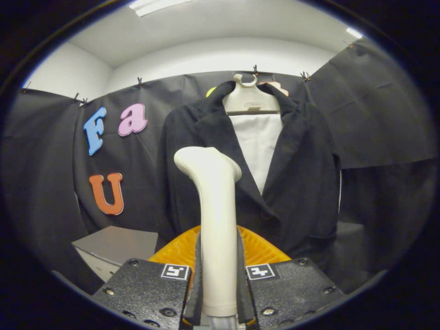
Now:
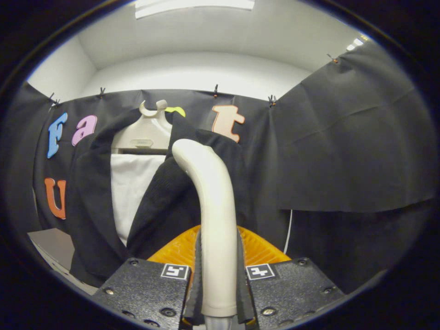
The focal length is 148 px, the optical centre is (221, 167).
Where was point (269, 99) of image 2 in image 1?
[302, 75]
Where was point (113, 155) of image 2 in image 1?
[231, 116]
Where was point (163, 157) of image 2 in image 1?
[279, 115]
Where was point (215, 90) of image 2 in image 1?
[255, 69]
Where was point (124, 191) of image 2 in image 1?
[252, 144]
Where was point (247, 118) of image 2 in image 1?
[290, 91]
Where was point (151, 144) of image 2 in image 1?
[263, 106]
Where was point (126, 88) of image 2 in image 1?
[166, 75]
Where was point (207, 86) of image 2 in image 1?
[247, 67]
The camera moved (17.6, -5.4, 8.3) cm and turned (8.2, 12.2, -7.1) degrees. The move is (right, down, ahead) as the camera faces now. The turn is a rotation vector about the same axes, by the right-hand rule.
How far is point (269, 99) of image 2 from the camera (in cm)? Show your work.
In image 1: (302, 75)
Lens distortion: too large to triangulate
Depth by eye ≈ 90.5 cm
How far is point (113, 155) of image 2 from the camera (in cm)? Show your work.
In image 1: (231, 116)
Lens distortion: too large to triangulate
Depth by eye ≈ 22.9 cm
